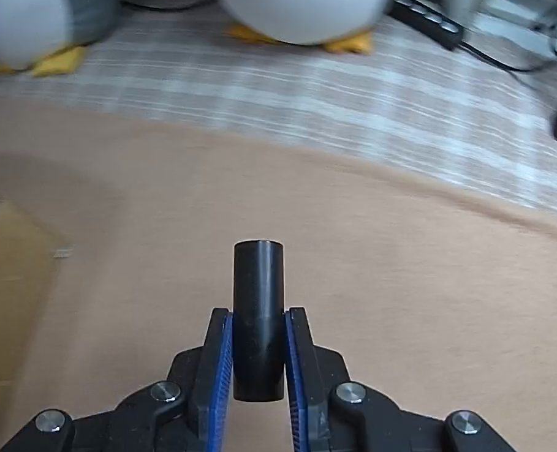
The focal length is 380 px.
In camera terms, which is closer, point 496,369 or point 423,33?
point 496,369

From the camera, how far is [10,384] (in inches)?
6.93

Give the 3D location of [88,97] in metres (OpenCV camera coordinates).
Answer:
(-0.153, -0.105, 0.267)

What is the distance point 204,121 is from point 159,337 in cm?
13.6

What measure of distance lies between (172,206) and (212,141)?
4.8 centimetres

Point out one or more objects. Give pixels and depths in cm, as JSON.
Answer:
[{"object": "black cylinder", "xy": [259, 280], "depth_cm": 11.6}, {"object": "box", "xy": [10, 280], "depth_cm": 16.8}, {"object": "plaid cloth", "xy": [316, 90], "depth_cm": 23.1}]

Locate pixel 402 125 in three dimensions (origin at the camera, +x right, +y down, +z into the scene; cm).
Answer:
(7.5, -6.0, 21.3)

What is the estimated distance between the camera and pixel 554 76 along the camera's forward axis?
0.693 feet

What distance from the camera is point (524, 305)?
161mm

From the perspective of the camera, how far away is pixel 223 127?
9.08 inches

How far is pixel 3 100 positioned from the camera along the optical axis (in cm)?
29.4

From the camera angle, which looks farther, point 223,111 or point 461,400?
point 223,111

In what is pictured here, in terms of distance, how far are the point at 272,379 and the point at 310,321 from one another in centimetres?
6.9

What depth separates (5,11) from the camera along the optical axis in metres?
0.228

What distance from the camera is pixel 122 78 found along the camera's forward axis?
26.8 cm

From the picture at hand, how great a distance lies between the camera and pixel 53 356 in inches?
7.34

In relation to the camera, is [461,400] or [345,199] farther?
[345,199]

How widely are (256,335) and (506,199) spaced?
16.0 cm
